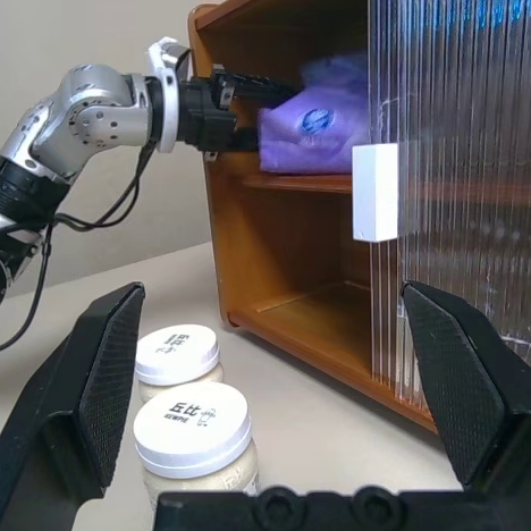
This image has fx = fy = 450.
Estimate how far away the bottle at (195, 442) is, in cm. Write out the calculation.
Actual span ≈ 4.9 cm
Opposite edges: (137, 451), (251, 434)
Apparent span = √((251 − 137)² + (451 − 434)²) = 115 px
Distance = focal length × actual span / apparent span = 450 × 4.9 / 115 = 19.2 cm
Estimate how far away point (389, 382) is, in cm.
29.7
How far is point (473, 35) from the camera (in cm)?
19.2
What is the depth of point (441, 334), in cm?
8.9
